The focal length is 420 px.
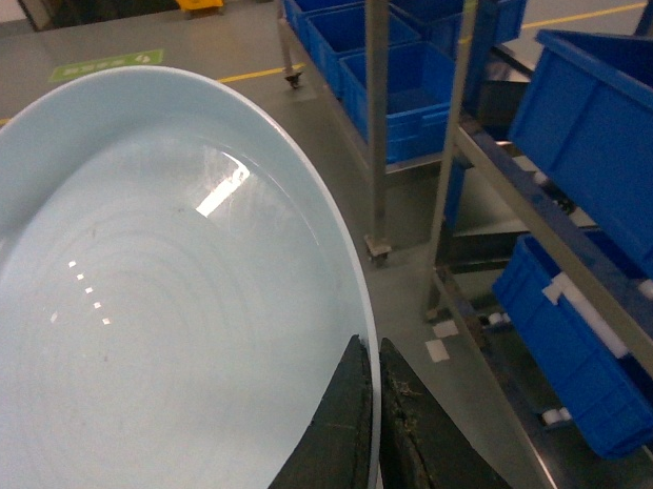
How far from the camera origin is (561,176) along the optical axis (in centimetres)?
61.9

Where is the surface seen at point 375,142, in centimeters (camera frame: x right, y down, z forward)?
(12.5, -26.0, 107.7)

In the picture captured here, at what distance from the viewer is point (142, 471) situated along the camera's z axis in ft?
0.39

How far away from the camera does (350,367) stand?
0.08 metres

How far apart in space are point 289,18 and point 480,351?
1774 millimetres

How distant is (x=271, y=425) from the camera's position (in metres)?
0.11

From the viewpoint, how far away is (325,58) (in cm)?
149.6

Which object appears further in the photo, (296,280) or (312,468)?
(296,280)

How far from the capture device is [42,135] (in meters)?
0.14

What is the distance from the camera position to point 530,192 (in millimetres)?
633

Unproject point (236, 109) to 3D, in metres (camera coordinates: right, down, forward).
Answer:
(-0.024, -0.036, 0.113)

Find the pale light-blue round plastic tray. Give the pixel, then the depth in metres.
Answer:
[166,309], 0.130 metres

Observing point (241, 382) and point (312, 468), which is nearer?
point (312, 468)

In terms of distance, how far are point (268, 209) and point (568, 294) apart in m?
0.81

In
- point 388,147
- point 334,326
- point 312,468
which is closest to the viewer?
point 312,468

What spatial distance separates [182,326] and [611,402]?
2.675ft

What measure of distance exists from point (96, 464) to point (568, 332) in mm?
845

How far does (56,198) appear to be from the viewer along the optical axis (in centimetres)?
15.0
